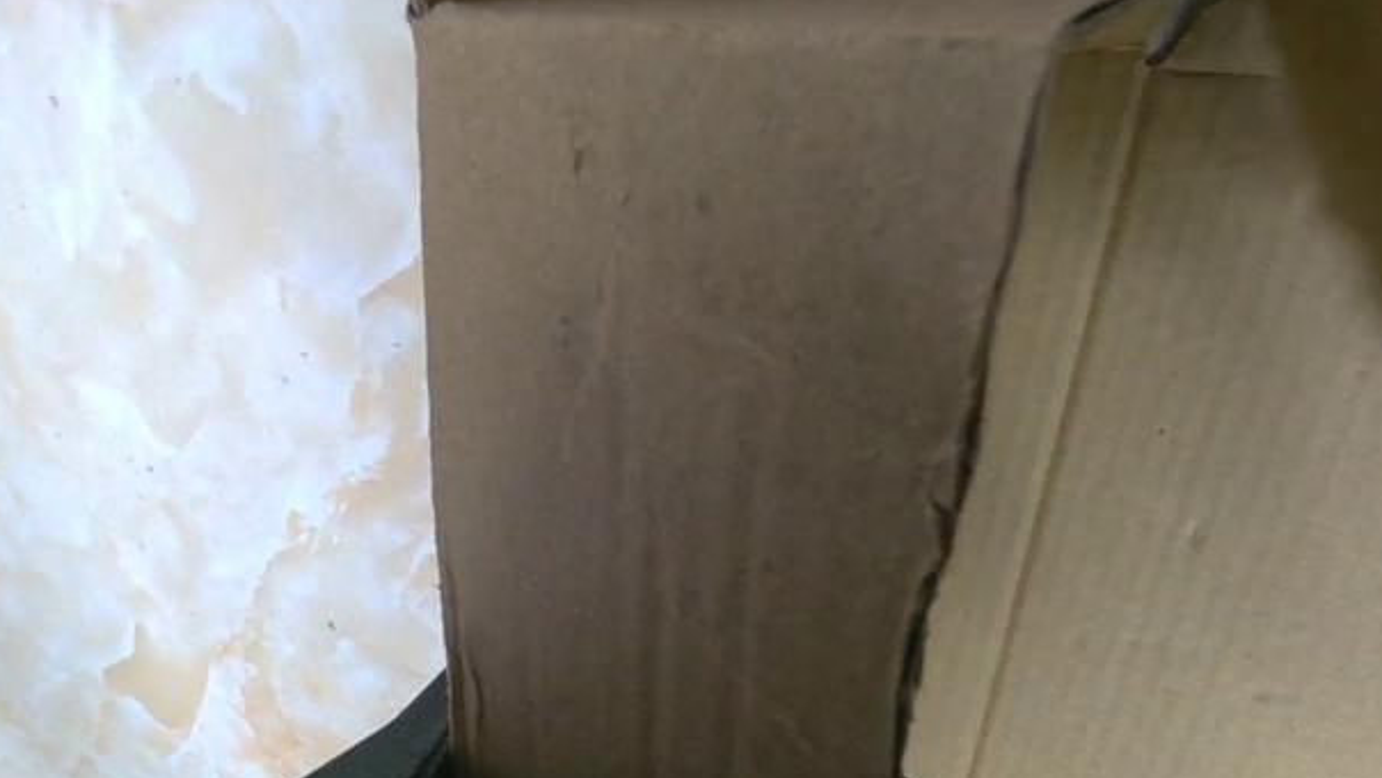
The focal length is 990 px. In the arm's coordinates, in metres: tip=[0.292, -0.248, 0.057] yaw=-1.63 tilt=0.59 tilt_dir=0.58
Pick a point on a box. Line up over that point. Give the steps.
Box: at (886, 236)
Spot straight below the gripper: (696, 553)
Error right in the image ≈ 0.042 m
Error up in the image ≈ 0.070 m
Image right, in the arm's axes = (cos(yaw), sin(yaw)) = (cos(-1.63), sin(-1.63)) = (-0.059, -0.998)
Image up, in the arm's axes = (-sin(yaw), cos(yaw)) = (0.998, -0.059)
Move = error right · image right + error up · image up = 0.042 · (-0.059, -0.998) + 0.070 · (0.998, -0.059) = (0.067, -0.046) m
Target = tip + move = (0.292, -0.248) + (0.067, -0.046) = (0.359, -0.294) m
Distance to move = √(0.067² + (-0.046)²) = 0.081 m
Lined up before moving (within 0.02 m)? 0.081 ≥ 0.02, so no
